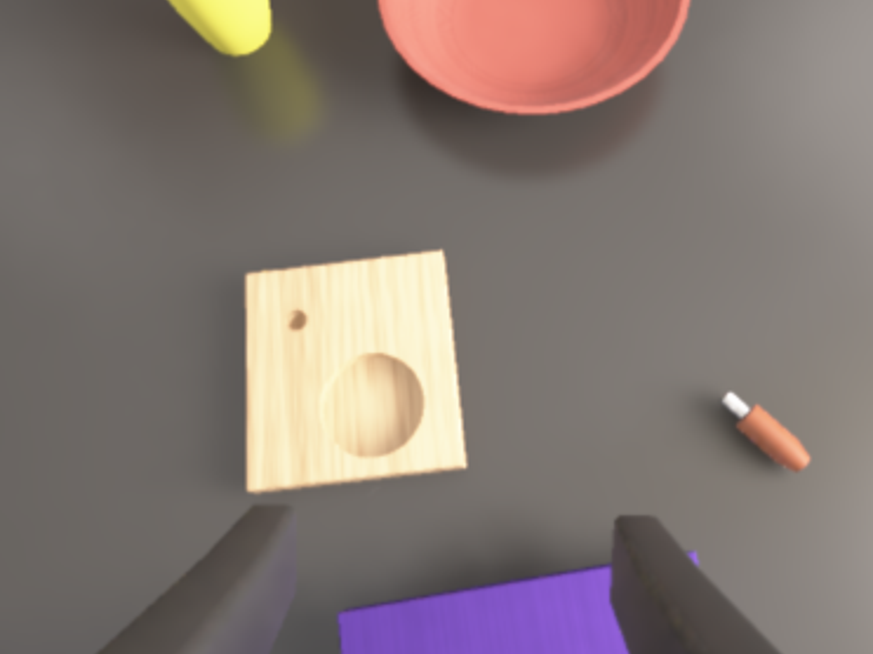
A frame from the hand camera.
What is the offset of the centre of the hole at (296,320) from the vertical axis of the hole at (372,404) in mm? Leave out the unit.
47
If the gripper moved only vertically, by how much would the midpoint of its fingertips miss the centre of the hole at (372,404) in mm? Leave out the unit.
68
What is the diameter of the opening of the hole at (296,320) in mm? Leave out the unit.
9
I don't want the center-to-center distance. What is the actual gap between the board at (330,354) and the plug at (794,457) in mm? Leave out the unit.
101
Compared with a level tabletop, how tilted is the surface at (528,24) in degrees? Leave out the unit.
0
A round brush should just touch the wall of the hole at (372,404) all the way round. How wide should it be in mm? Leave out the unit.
41
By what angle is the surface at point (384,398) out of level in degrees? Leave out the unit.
0
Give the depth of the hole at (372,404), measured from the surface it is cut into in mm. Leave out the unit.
8
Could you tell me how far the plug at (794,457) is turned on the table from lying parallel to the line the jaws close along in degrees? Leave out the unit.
44
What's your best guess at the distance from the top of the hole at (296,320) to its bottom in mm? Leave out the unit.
6
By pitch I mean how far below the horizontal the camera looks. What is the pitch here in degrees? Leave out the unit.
73
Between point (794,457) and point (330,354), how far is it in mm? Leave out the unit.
180
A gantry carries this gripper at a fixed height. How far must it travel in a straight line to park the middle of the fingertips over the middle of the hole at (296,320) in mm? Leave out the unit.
115
